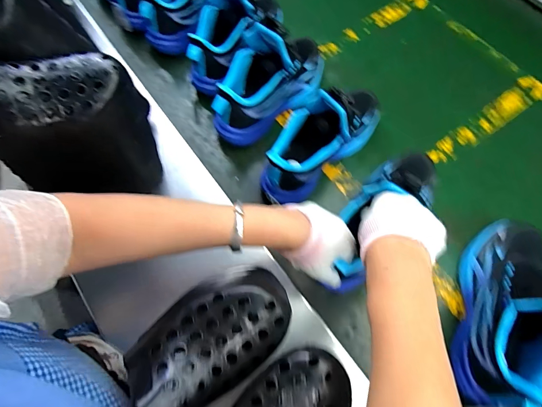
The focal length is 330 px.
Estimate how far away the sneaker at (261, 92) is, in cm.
54.0
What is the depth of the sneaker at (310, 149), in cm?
50.1
